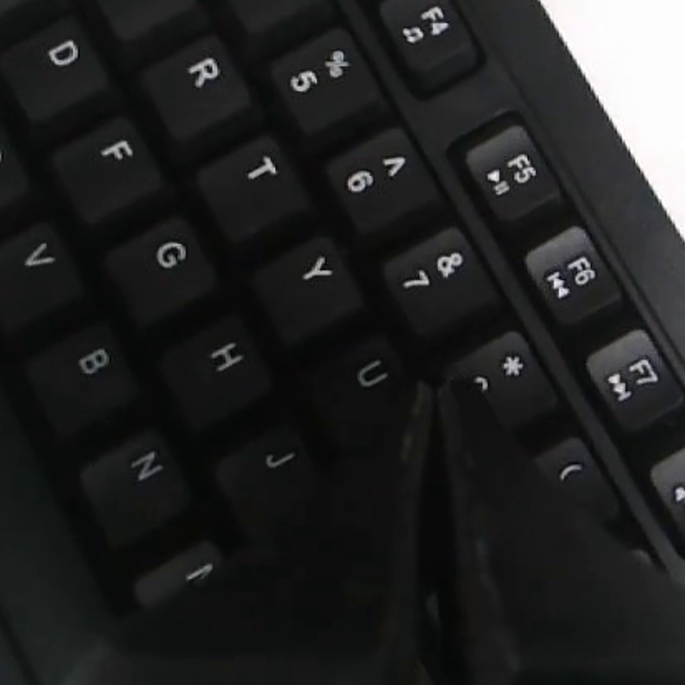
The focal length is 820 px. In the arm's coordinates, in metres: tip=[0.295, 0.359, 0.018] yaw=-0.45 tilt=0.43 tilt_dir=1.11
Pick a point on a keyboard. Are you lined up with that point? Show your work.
Keyboard: at (261, 158)
Going straight down, the gripper lands at: (431, 471)
Error right in the image ≈ -0.030 m
Error up in the image ≈ 0.050 m
Image right, in the arm's axes = (cos(yaw), sin(yaw)) = (cos(-0.45), sin(-0.45)) = (0.900, -0.435)
Image up, in the arm's axes = (-sin(yaw), cos(yaw)) = (0.435, 0.900)
Move = error right × image right + error up × image up = -0.030 × (0.900, -0.435) + 0.050 × (0.435, 0.900) = (-0.005, 0.058) m
New position = tip + move = (0.295, 0.359) + (-0.005, 0.058) = (0.290, 0.417) m
Distance to move = √((-0.005)² + 0.058²) = 0.058 m
Lined up (within 0.02 m)? 0.058 ≥ 0.02, so no
